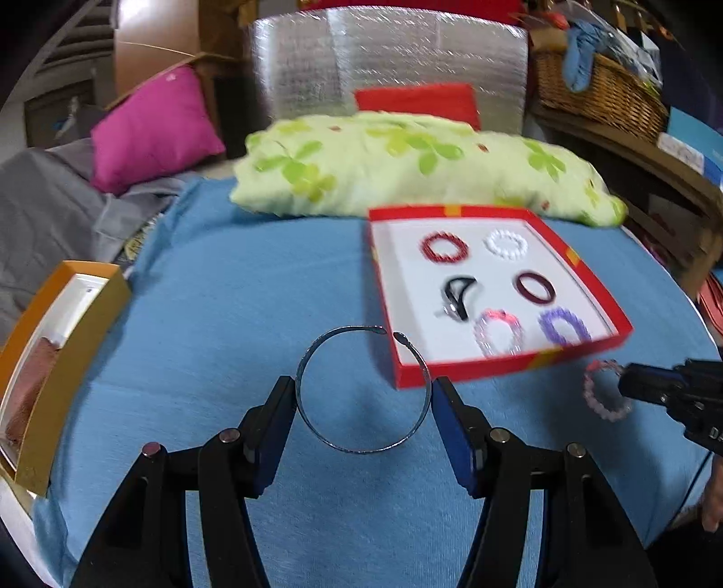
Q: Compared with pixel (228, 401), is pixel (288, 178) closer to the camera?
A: no
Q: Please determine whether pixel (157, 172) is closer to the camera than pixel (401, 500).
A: no
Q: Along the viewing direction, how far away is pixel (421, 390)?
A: Pixel (421, 390) sits about 20.4 cm away.
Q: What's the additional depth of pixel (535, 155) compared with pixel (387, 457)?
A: 19.2 cm, approximately.
